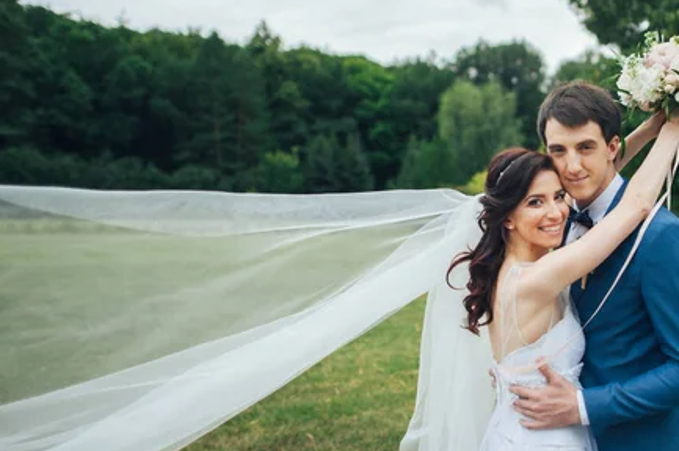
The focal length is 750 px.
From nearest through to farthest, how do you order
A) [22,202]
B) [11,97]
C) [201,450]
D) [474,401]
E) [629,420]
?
1. [629,420]
2. [474,401]
3. [22,202]
4. [201,450]
5. [11,97]

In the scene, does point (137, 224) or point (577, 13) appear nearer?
point (137, 224)

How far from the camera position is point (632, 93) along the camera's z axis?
3084mm

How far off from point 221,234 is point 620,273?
9.98 feet

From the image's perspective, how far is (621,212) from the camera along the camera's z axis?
9.11 feet

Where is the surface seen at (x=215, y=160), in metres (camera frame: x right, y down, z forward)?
(-12.47, -6.61, 76.29)

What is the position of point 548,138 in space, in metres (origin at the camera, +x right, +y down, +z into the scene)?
(0.87, -0.36, 3.04)

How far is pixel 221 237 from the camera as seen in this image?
5184mm

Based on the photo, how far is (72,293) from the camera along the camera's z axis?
5.21m

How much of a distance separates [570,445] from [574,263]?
0.74 metres

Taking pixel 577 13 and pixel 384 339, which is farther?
pixel 577 13

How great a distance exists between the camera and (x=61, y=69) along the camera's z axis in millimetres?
71034

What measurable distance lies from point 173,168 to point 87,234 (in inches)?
2987

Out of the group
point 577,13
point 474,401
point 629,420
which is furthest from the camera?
point 577,13

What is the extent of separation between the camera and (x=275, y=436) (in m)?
7.43

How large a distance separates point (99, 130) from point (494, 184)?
243 ft

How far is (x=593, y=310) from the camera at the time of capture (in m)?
2.94

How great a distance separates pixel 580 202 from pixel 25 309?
3739mm

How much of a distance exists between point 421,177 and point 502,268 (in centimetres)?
7050

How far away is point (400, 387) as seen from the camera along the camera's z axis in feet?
30.0

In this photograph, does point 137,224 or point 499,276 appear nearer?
point 499,276

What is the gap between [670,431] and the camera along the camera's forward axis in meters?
2.91

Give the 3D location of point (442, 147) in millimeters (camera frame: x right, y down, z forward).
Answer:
(10346, -7748, 73925)
